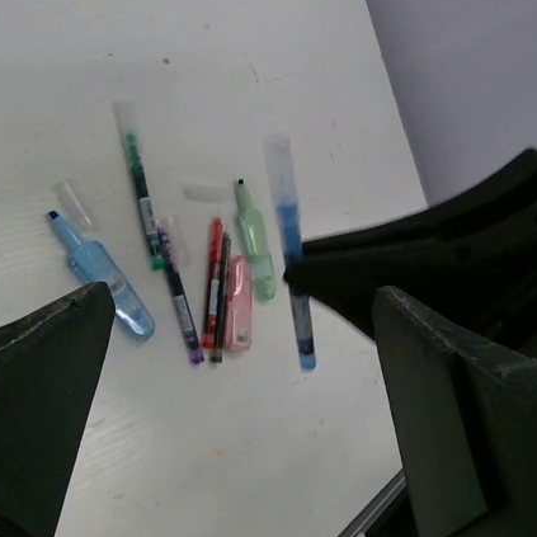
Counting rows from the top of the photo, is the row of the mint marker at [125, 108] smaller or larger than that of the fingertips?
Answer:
Smaller
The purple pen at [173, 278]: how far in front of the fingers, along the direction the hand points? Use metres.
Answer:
About 0.152 m
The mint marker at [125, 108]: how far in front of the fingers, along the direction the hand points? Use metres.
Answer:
About 0.262 m
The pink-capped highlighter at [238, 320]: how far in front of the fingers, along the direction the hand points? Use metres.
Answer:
About 0.140 m
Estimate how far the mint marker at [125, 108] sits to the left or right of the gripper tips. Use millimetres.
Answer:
Left 107 mm
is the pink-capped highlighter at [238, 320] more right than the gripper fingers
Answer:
No
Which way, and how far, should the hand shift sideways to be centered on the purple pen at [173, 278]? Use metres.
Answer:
Left 0.065 m
